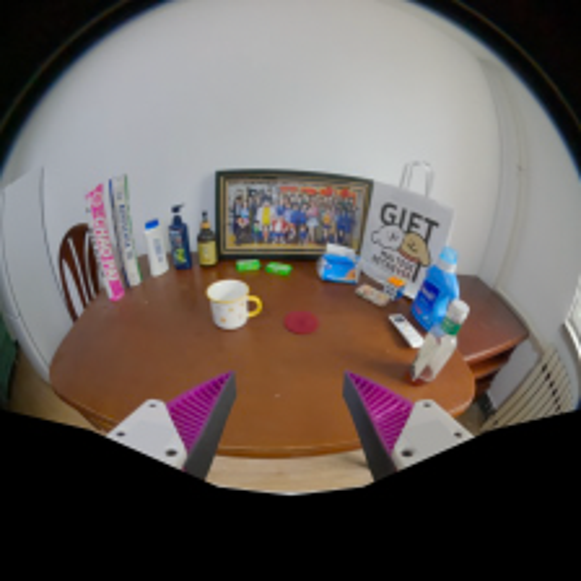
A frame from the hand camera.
Q: If the image were flipped only top to bottom, which side of the white cup at column 224, row 312 would the blue detergent jug at column 439, row 286 be on, right or left?
A: right
Q: Which side of the white cup at column 224, row 312 would I tap, left or right as seen in the image, to move it farther from the blue detergent jug at column 439, row 286?
A: right
